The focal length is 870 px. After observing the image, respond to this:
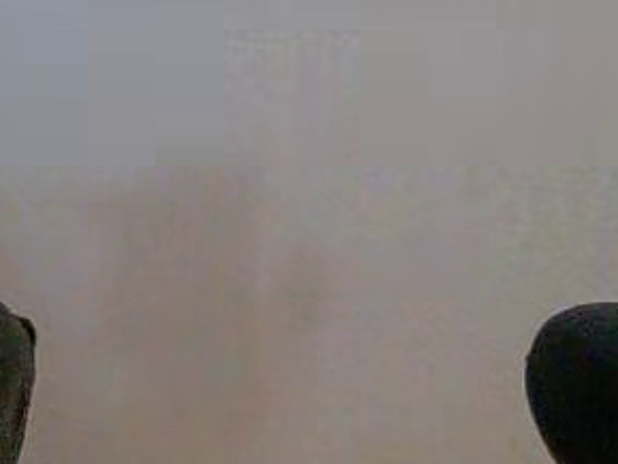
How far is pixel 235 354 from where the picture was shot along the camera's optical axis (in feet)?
1.489

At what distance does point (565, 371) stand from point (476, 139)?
272 millimetres

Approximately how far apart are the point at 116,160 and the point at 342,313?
5.31 inches

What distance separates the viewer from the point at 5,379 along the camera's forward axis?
8.8cm

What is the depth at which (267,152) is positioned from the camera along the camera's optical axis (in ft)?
1.220

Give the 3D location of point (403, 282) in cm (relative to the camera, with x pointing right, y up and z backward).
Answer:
(4.4, -2.4, -41.4)

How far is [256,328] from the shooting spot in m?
0.441

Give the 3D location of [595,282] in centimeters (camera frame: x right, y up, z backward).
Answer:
(12.8, -2.3, -40.3)

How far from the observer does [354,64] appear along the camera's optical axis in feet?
1.117

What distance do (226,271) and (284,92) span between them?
10.5cm

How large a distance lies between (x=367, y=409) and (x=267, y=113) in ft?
0.621

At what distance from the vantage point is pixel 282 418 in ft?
1.579

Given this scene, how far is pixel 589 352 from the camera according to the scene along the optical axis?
0.093m

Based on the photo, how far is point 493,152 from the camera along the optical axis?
0.364 meters

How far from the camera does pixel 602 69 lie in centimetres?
33.6

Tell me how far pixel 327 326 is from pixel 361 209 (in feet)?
0.249

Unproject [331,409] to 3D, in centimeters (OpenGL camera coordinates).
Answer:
(1.2, -9.7, -47.3)
